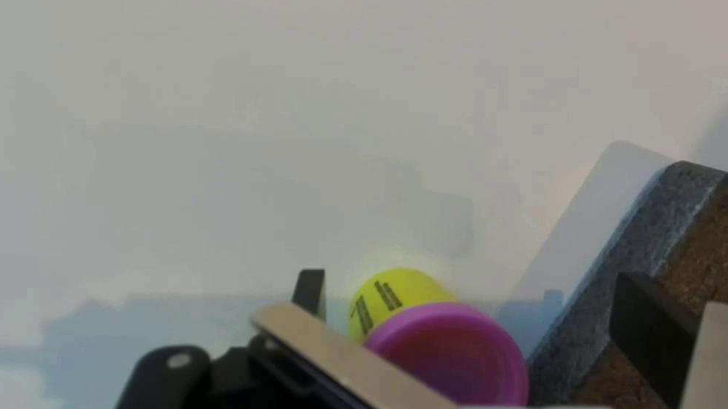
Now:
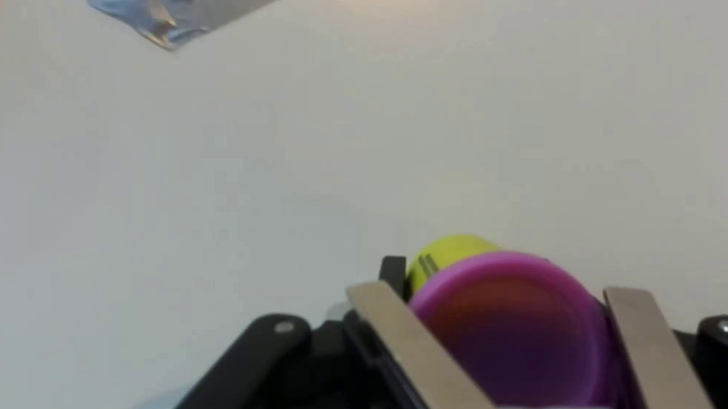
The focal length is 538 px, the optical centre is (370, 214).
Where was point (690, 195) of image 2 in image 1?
[411, 179]
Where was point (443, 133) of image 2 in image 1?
[177, 49]
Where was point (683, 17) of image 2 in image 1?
[438, 4]
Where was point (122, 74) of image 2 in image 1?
out of view
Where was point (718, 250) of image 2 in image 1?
[424, 236]
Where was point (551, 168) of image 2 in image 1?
[286, 120]
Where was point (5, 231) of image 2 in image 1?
out of view
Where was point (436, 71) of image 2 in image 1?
out of view
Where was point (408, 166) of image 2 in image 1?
[129, 76]
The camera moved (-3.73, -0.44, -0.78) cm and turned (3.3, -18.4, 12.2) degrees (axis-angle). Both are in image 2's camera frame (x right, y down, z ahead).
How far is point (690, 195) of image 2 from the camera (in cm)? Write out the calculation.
Match in image 1: (411, 179)
Lens distortion: small
Corrected for the turn = (411, 179) rotated by (-3.3, 18.4, -12.2) degrees = (588, 181)
Disparity in x = 588 − 690 = -102 px
Pixels from centre = 588 − 370 = 218 px
Depth = (focal length × move right − pixels from centre × move ahead) / disparity = (538 × (-3.73) − 218 × (-0.78)) / (-102) = (-2006.74 − (-170.04)) / (-102) = -1836.7 / (-102) = 18.0 cm
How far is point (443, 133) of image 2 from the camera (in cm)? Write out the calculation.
Match in image 1: (177, 49)
Lens distortion: small
Corrected for the turn = (177, 49) rotated by (-3.3, 18.4, -12.2) degrees = (333, 115)
Disparity in x = 333 − 443 = -110 px
Pixels from centre = 333 − 370 = -37 px
Depth = (focal length × move right − pixels from centre × move ahead) / disparity = (538 × (-3.73) − (-37) × (-0.78)) / (-110) = (-2006.74 − 28.86) / (-110) = -2035.6 / (-110) = 18.5 cm
